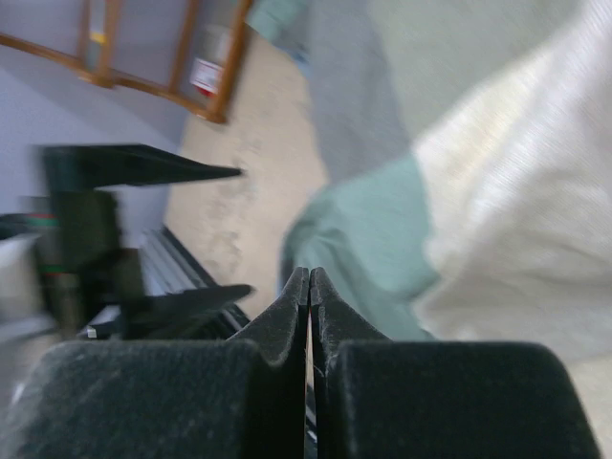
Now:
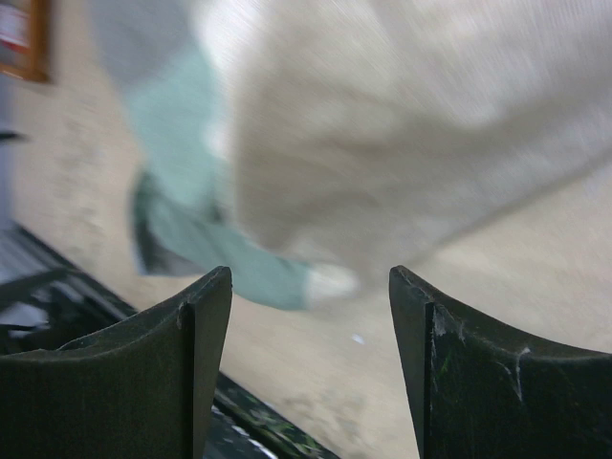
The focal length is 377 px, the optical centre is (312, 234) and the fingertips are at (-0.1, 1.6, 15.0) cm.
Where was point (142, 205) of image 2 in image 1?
[293, 246]
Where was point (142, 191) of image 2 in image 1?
[295, 234]
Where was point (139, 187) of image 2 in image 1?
[291, 230]
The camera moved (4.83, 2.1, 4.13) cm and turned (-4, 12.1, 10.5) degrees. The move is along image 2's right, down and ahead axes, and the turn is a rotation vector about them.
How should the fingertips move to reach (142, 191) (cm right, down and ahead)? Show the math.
In image 1: (295, 234)
Lens distortion: small
Without the rotation = (295, 234) rotated by (4, -12.1, -10.5) degrees = (211, 218)
Shift in x = 211 - 142 = 69 px
Pixels from centre = 211 - 312 = -101 px
Depth = (focal length * move right - pixels from centre * move ahead) / shift = (377 * 4.83 - (-101) * 4.13) / 69 = (1820.91 - (-417.13)) / 69 = 2238.04 / 69 = 32.4 cm
Right of the camera = (x - centre x) * depth / focal length = (142 - 312) * 32.4 / 377 = -14.6 cm
Down from the camera = (y - centre y) * depth / focal length = (191 - 234) * 32.4 / 377 = -3.7 cm
From the fingertips = (right, down, depth) - fingertips = (-14.6, -3.7, 32.4) - (-0.1, 1.6, 15.0) = (-14.5, -5.3, 17.4) cm
If I closed now, would that point be between the fingertips? no
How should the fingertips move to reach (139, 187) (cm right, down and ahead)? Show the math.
In image 1: (291, 230)
Lens distortion: small
Without the rotation = (291, 230) rotated by (4, -12.1, -10.5) degrees = (206, 215)
Shift in x = 206 - 139 = 67 px
Pixels from centre = 206 - 312 = -106 px
Depth = (focal length * move right - pixels from centre * move ahead) / shift = (377 * 4.83 - (-106) * 4.13) / 67 = (1820.91 - (-437.78)) / 67 = 2258.69 / 67 = 33.7 cm
Right of the camera = (x - centre x) * depth / focal length = (139 - 312) * 33.7 / 377 = -15.5 cm
Down from the camera = (y - centre y) * depth / focal length = (187 - 234) * 33.7 / 377 = -4.2 cm
From the fingertips = (right, down, depth) - fingertips = (-15.5, -4.2, 33.7) - (-0.1, 1.6, 15.0) = (-15.4, -5.8, 18.7) cm
If I closed now, would that point be between the fingertips? no
